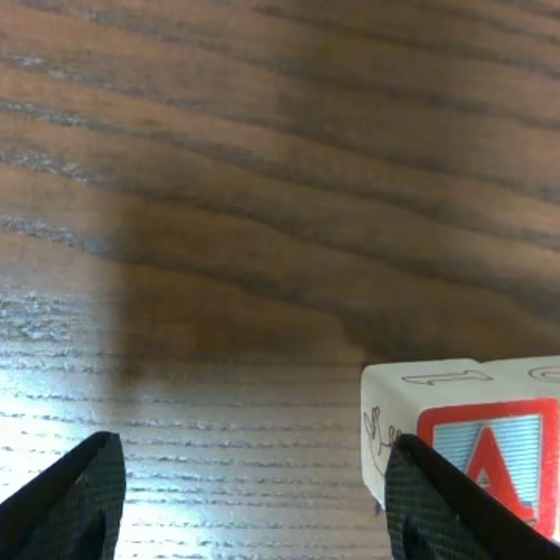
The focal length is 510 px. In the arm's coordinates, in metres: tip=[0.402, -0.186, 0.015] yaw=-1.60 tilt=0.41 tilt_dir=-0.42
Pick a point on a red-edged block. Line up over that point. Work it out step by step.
Red-edged block: pixel (493, 437)
Going straight down, the gripper lands at: (229, 416)
Offset right in the picture ≈ 0.046 m
Offset up in the picture ≈ 0.005 m, ignoring height (the point only appears below the landing spot because of the viewpoint)
Picture right, in the arm's axes = (cos(yaw), sin(yaw)) = (cos(-1.60), sin(-1.60)) = (-0.029, -1.000)
Picture up, in the arm's axes = (-sin(yaw), cos(yaw)) = (1.000, -0.029)
Move = offset right * picture right + offset up * picture up = 0.046 * (-0.029, -1.000) + 0.005 * (1.000, -0.029) = (0.004, -0.046) m
Target = tip + move = (0.402, -0.186) + (0.004, -0.046) = (0.406, -0.232) m
Length of the move = sqrt(0.004^2 + (-0.046)^2) = 0.046 m
Lined up already (within 0.02 m)? 0.046 >= 0.02, so no
